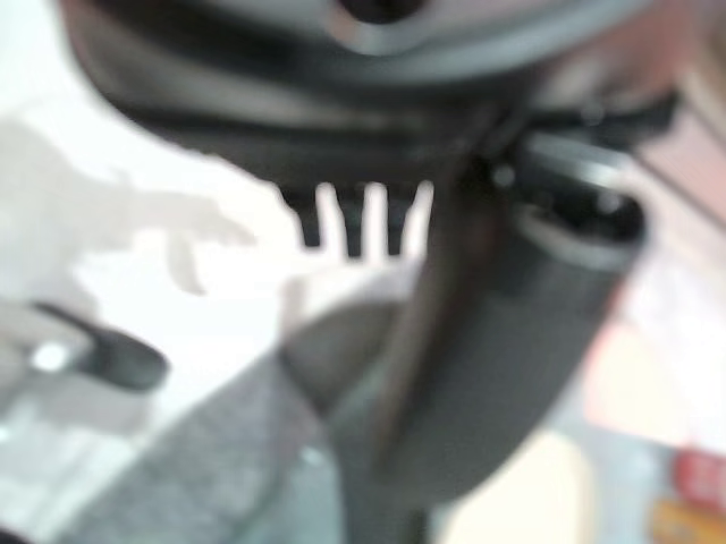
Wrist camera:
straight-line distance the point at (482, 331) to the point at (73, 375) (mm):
503
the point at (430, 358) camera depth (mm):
74
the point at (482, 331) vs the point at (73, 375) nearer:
point at (482, 331)
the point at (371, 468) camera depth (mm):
107
